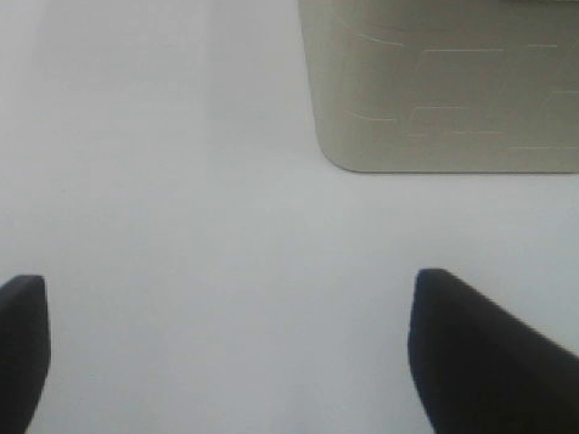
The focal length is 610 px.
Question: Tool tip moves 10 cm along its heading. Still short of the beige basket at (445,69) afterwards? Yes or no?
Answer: Yes.

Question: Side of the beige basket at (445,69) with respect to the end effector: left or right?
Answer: Right.

